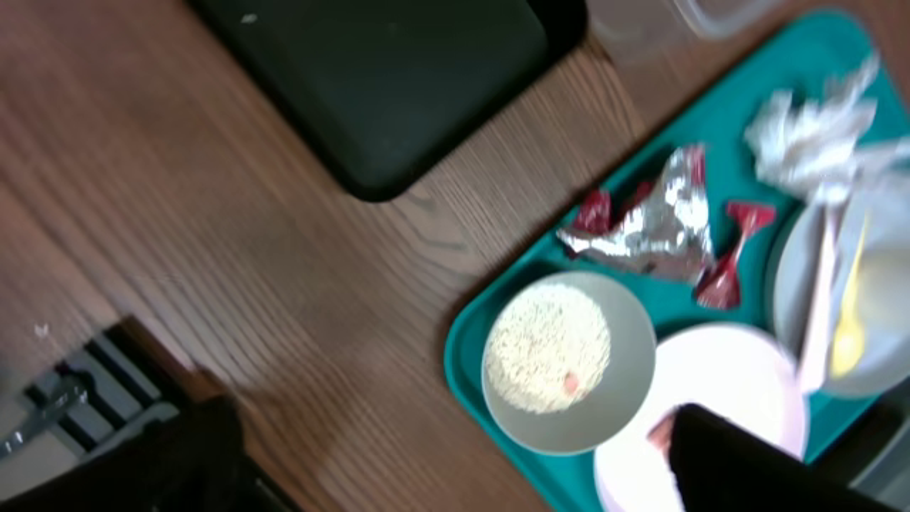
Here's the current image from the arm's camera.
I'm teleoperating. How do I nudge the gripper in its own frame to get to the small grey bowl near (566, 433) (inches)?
The gripper should go 3.0 inches right, 6.9 inches down and 6.4 inches forward.
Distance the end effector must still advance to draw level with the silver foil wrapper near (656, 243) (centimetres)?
About 21.9 centimetres along the axis.
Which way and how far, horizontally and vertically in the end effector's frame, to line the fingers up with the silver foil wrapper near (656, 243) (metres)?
It's 0.138 metres right and 0.059 metres down.
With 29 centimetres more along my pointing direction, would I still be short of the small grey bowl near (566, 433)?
no
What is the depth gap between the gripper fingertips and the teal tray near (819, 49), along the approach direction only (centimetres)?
It's 32.5 centimetres.
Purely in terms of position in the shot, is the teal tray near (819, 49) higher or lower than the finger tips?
The teal tray near (819, 49) is higher in the shot.
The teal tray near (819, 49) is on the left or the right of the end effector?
Right, as far as I can tell.
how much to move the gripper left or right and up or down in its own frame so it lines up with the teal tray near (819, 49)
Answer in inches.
The sideways and vertical offset from the gripper's axis to the teal tray near (819, 49) is 11.2 inches right and 2.4 inches up.
